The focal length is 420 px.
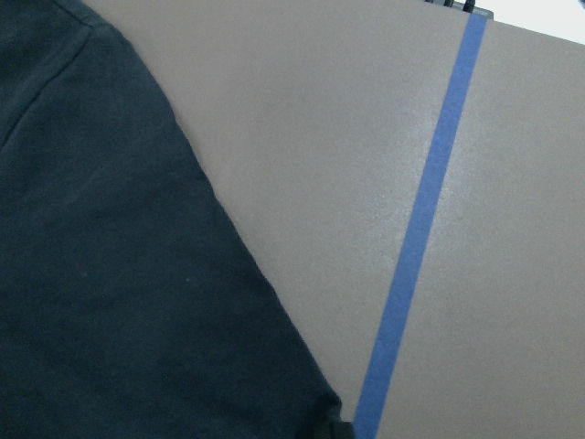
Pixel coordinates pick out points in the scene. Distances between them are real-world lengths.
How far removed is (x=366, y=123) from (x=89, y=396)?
0.565 feet

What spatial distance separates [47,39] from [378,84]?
178 millimetres

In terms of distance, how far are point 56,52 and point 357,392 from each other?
223 millimetres

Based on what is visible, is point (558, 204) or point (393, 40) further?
point (393, 40)

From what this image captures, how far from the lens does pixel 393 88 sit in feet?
0.725

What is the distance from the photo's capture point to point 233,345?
17.3 cm

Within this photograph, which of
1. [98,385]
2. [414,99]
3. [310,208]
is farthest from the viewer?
[414,99]

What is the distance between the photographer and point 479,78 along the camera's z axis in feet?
0.734

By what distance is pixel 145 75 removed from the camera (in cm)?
21.7

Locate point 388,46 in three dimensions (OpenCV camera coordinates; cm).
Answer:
(5.2, -9.4, 23.1)

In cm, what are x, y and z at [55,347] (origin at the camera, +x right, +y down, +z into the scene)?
(-9.6, 5.3, 17.1)

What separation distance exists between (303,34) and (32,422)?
220mm

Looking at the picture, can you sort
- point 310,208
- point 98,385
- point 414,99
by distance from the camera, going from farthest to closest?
1. point 414,99
2. point 310,208
3. point 98,385

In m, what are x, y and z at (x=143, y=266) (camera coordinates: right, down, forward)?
(-0.065, 0.021, 0.184)

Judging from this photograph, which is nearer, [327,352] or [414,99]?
[327,352]

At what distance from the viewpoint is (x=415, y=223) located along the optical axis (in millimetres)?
195

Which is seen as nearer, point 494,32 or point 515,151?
point 515,151

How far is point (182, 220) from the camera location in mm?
192

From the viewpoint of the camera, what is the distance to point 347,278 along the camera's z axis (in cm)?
18.5

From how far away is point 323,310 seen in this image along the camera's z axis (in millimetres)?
181

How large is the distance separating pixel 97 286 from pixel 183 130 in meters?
0.084

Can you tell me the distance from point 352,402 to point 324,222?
7.7 cm

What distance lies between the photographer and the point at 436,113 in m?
0.216
